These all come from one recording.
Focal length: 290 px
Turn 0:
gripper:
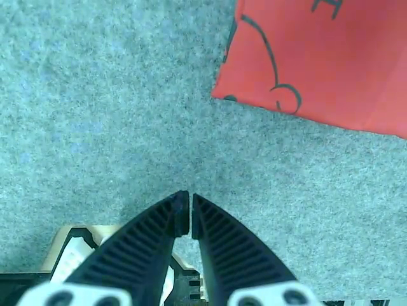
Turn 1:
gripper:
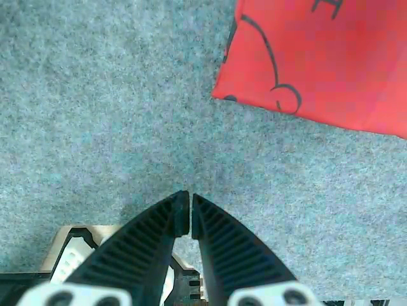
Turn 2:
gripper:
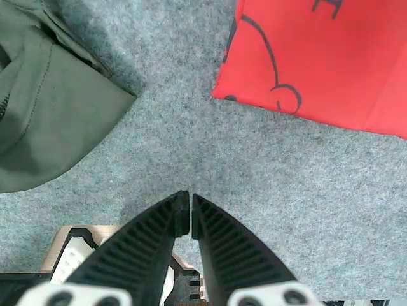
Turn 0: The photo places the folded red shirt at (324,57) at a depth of 18.5 cm.
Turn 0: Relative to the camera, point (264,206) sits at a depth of 24.8 cm.
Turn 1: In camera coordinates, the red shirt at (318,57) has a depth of 18.5 cm.
